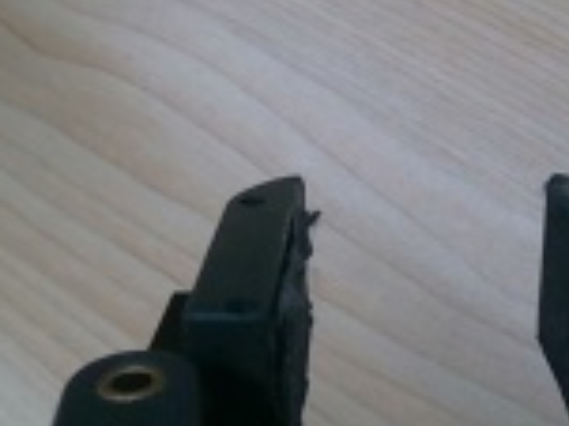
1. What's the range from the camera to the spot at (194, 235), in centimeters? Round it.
18 cm
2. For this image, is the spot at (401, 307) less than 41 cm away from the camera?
Yes
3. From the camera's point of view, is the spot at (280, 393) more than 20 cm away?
No
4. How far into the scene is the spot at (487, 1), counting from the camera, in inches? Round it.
8 in
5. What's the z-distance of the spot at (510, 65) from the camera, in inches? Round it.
7 in
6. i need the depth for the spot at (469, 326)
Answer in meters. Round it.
0.16 m
